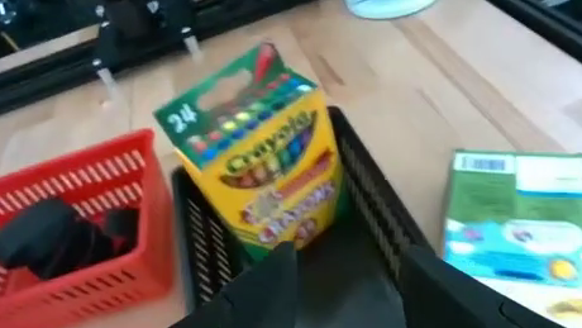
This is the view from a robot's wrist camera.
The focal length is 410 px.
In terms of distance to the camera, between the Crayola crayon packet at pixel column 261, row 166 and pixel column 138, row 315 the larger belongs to pixel column 138, row 315.
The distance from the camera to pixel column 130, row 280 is 23.6 centimeters.
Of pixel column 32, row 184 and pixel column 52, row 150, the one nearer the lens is pixel column 32, row 184.
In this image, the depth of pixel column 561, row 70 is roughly 31.7 centimeters.
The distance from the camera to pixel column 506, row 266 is 18.7 centimeters.
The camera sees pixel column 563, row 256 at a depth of 18.3 centimeters.
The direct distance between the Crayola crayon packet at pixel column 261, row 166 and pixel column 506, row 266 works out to 12.6 centimeters.
